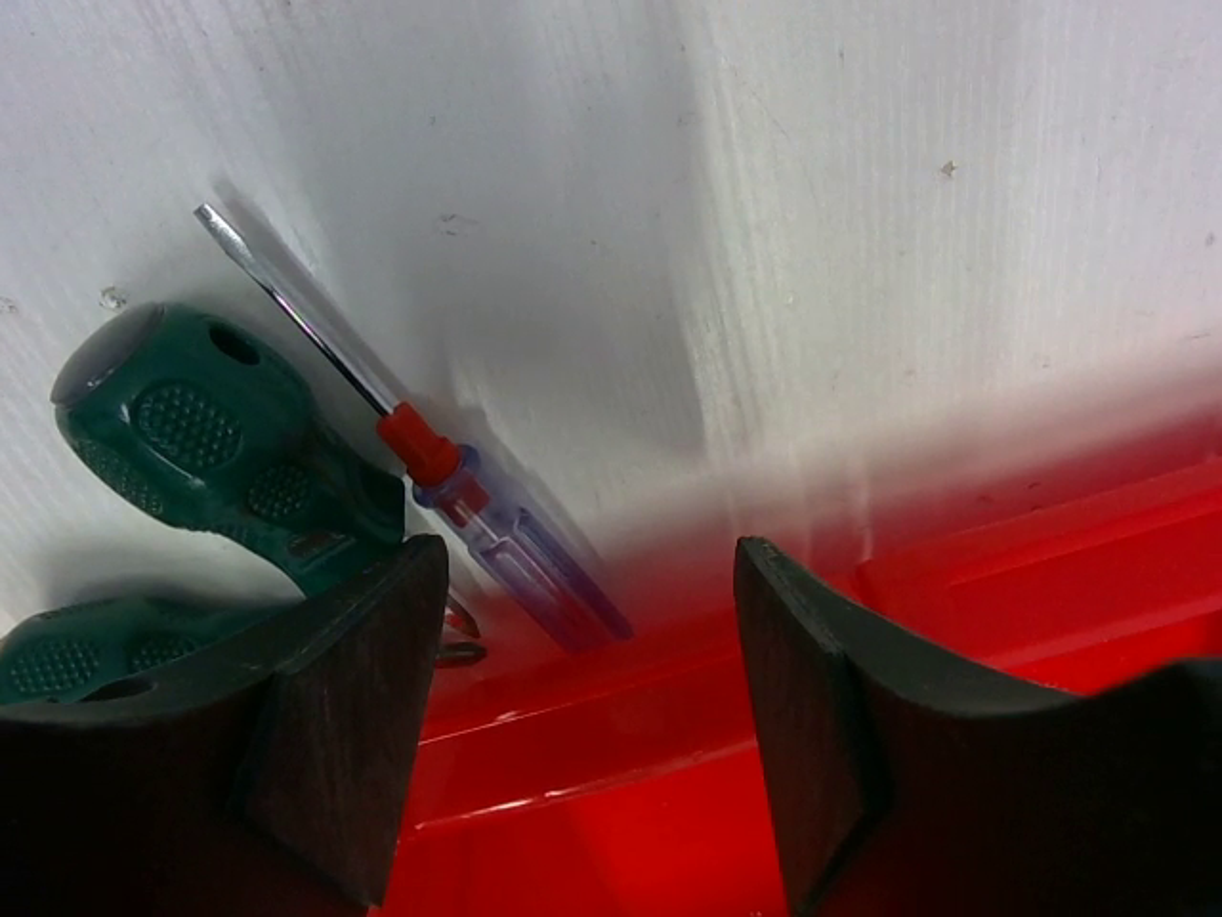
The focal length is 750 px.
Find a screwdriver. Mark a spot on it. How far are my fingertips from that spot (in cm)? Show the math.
Where the fingertips would meet: pixel (587, 551), depth ≈ 14.9 cm
Screwdriver: pixel (180, 409), depth ≈ 11.4 cm
Forward = object depth - fingertip depth = 11.4 - 14.9 = -3.5 cm
Right of the fingertips ≈ -6.1 cm
Down from the fingertips ≈ -2.5 cm
Total distance = √(forward² + right² + down²) = √((-3.5)² + (-6.1)² + (-2.5)²) = 7.5 cm
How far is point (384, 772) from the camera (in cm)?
11.2
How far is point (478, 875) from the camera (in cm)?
19.8
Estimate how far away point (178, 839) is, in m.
0.06
